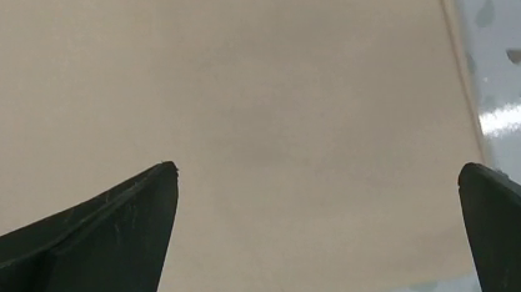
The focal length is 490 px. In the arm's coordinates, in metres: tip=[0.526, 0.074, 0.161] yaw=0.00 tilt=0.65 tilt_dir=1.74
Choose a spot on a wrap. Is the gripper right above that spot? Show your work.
Wrap: pixel (201, 59)
Spot straight below the gripper: (352, 87)
Error right in the picture ≈ -0.090 m
Error up in the picture ≈ 0.016 m
Picture right, in the arm's axes = (cos(yaw), sin(yaw)) = (cos(0.00), sin(0.00)) = (1.000, 0.000)
Picture up, in the arm's axes = (-sin(yaw), cos(yaw)) = (0.000, 1.000)
Move = error right × picture right + error up × picture up = -0.090 × (1.000, 0.000) + 0.016 × (0.000, 1.000) = (-0.090, 0.016) m
Target = tip + move = (0.526, 0.074) + (-0.090, 0.016) = (0.436, 0.090) m
Distance to move = √((-0.090)² + 0.016²) = 0.091 m
Lined up (within 0.02 m)? 0.091 ≥ 0.02, so no
